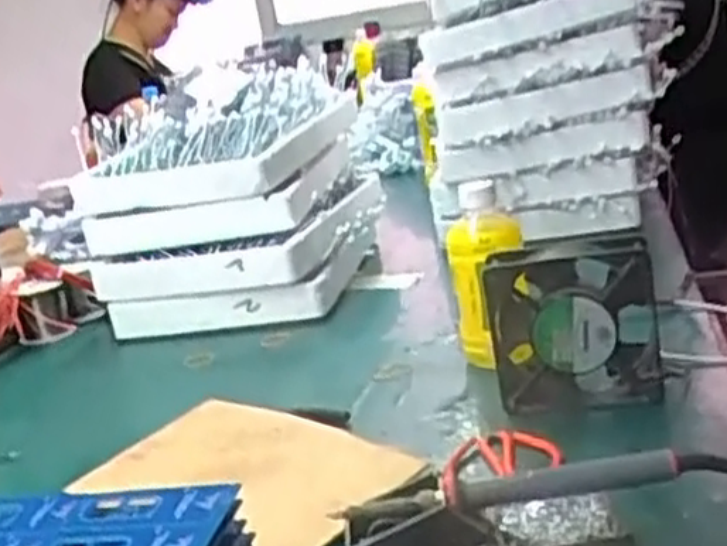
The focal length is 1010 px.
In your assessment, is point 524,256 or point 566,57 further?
point 566,57

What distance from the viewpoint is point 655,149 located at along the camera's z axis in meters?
1.186

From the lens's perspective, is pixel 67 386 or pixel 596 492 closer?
pixel 596 492

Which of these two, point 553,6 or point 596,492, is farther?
point 553,6

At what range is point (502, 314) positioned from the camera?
2.517 ft

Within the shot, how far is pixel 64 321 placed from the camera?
1.204 m

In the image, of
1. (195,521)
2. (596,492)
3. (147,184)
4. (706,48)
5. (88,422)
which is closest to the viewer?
(195,521)

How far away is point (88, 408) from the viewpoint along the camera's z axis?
1022 millimetres

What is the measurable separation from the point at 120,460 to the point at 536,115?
64.0 cm

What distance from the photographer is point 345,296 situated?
3.737ft

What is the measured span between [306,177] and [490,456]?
516mm

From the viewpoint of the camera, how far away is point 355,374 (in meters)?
1.012

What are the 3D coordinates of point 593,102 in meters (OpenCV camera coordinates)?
(0.261, -0.194, 1.157)

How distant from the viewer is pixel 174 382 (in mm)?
1026

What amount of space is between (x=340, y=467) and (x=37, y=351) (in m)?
0.541

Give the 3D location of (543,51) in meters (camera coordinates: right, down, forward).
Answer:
(0.202, -0.248, 1.139)

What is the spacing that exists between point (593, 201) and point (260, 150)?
392mm

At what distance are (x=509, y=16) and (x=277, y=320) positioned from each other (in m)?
0.420

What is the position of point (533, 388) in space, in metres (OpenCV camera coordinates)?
(0.132, 0.089, 0.780)

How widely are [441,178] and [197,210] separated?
0.308m

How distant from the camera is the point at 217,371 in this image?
1.026 m

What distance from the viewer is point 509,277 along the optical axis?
74.3 cm

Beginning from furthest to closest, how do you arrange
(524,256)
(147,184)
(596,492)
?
(147,184) > (524,256) > (596,492)
